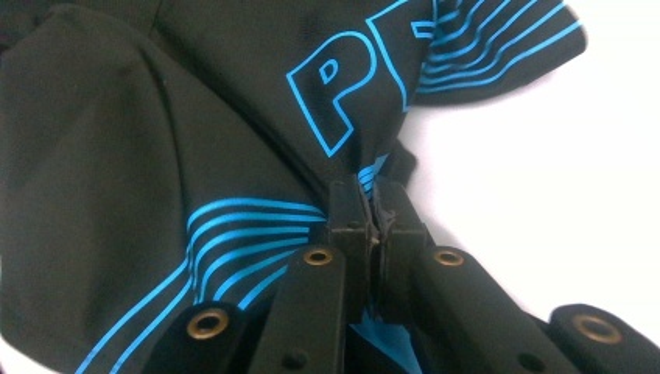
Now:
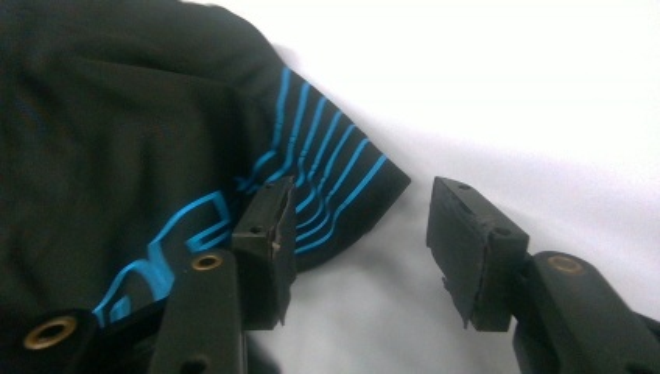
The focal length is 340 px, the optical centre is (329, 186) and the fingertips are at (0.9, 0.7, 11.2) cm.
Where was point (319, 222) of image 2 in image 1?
[484, 65]
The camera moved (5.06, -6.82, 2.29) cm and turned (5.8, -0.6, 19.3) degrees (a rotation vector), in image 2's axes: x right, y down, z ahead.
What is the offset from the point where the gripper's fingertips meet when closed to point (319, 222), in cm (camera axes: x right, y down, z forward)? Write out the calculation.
Match in image 1: (484, 65)
Lens distortion: small
Without the rotation = (484, 65) rotated by (-5.8, 0.6, -19.3) degrees = (441, 59)
Shift in y = 59 − 222 = -163 px
Pixels from centre = 59 − 186 = -127 px
Depth = (focal length × move down − pixels from centre × move ahead) ÷ shift = (340 × (-6.82) − (-127) × 2.29) ÷ (-163) = (-2318.8 − (-290.83)) ÷ (-163) = -2027.97 ÷ (-163) = 12.4 cm
Right of the camera = (x − centre x) × depth ÷ focal length = (319 − 329) × 12.4 ÷ 340 = -0.4 cm
Down from the camera = (y − centre y) × depth ÷ focal length = (222 − 186) × 12.4 ÷ 340 = 1.3 cm
Offset = (right, down, depth) − fingertips = (-0.4, 1.3, 12.4) − (0.9, 0.7, 11.2) = (-1.3, 0.6, 1.2) cm
Between the fingers? maybe
